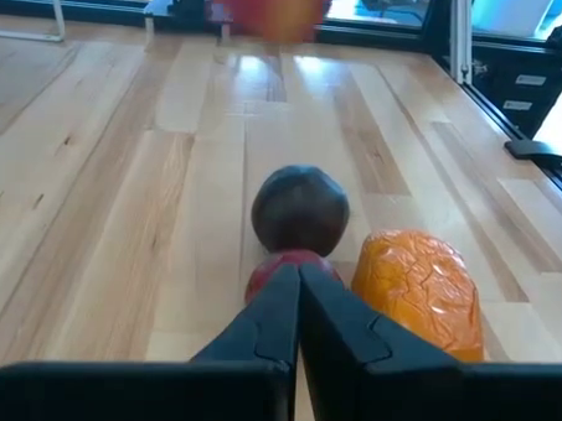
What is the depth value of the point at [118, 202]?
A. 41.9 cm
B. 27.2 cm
B
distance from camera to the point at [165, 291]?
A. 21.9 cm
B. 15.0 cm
A
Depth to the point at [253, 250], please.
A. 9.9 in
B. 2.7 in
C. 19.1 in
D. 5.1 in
A
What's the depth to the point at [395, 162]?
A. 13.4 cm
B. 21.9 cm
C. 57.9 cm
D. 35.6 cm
D
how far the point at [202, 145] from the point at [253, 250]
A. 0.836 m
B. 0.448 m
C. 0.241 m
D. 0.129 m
D
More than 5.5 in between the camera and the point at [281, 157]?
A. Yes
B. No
A
